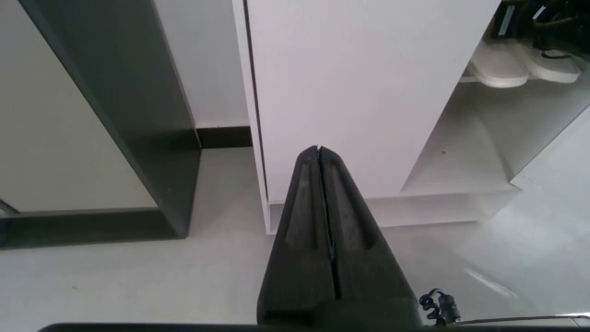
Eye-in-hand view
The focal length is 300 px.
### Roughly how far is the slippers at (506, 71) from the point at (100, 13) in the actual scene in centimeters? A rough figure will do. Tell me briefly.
approx 54 cm

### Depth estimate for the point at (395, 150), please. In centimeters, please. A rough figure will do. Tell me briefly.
I'd estimate 46 cm.

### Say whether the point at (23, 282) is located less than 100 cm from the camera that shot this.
yes

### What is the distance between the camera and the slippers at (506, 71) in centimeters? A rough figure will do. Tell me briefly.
I'd say 42 cm.

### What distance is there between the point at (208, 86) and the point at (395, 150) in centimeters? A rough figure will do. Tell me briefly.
Roughly 43 cm.

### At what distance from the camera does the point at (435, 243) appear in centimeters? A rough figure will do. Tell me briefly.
Depth: 66 cm.

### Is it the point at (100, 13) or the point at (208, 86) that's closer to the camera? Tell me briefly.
The point at (100, 13) is closest.

